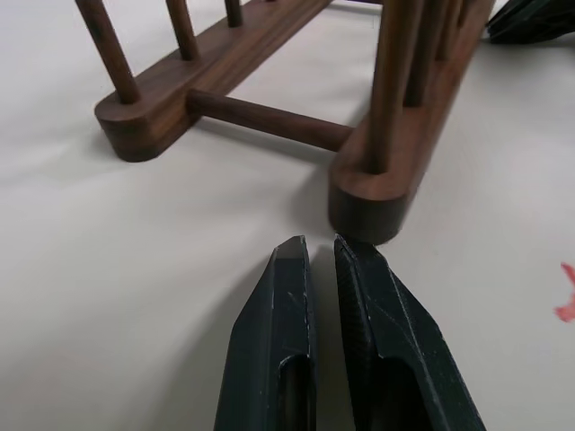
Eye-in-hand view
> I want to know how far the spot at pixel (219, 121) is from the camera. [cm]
14
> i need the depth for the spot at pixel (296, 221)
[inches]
4
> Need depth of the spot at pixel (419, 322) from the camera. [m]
0.07
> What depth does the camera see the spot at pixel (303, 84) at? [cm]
17
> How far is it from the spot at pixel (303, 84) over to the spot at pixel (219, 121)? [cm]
5
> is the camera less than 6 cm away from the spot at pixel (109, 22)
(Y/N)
N.
